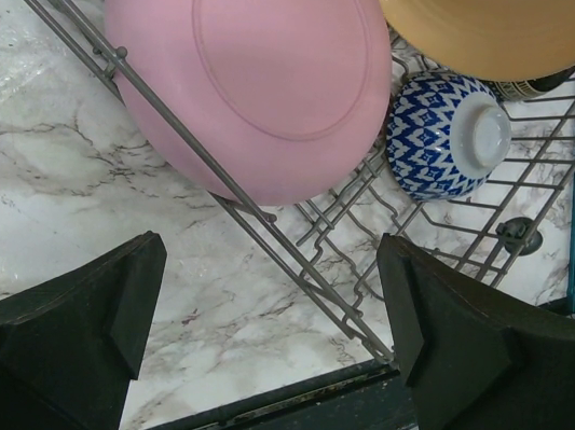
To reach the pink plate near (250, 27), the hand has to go left.
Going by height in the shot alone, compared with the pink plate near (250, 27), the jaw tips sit lower.
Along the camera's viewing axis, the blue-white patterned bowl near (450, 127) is 0.321 meters out.
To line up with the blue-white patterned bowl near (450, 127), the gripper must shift right.
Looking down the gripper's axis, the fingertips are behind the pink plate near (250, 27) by 0.139 meters.
